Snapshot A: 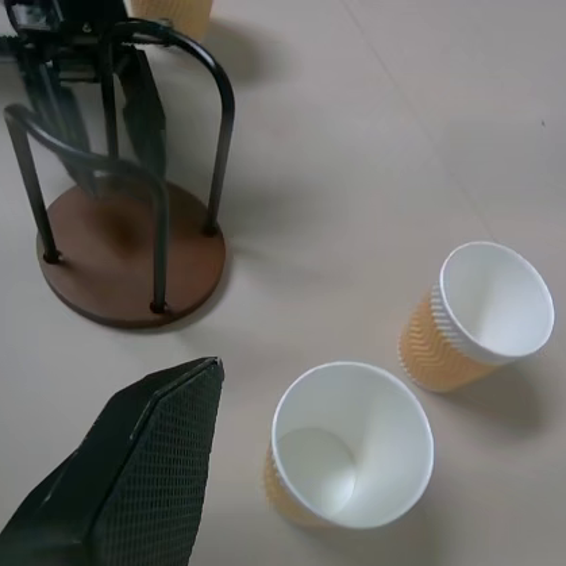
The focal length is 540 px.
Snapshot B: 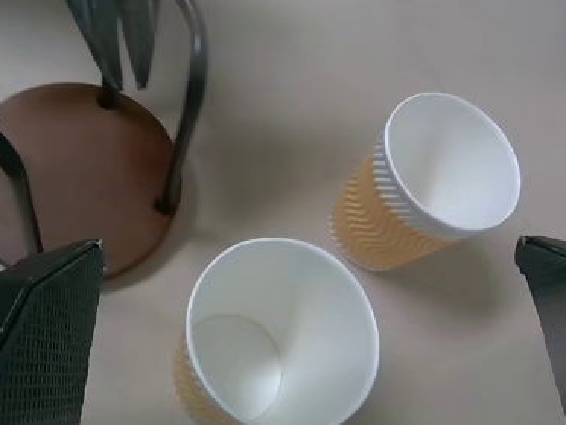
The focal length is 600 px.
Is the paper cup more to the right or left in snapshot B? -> right
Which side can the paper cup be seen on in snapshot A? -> right
